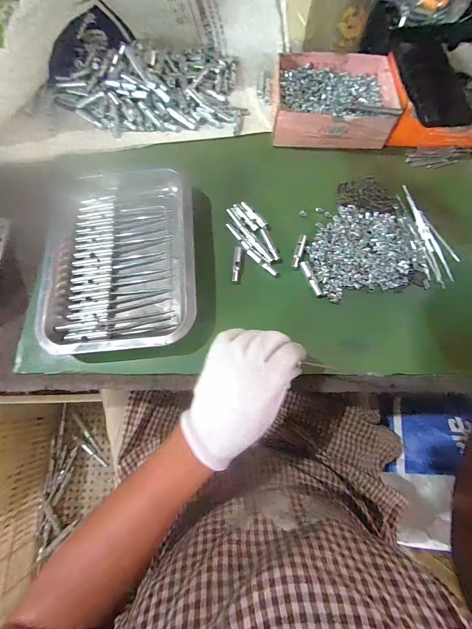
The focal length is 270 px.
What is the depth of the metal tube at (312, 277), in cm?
35.4
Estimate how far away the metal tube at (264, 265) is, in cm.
35.9
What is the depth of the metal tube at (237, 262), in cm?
35.9
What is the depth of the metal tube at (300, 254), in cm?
36.4
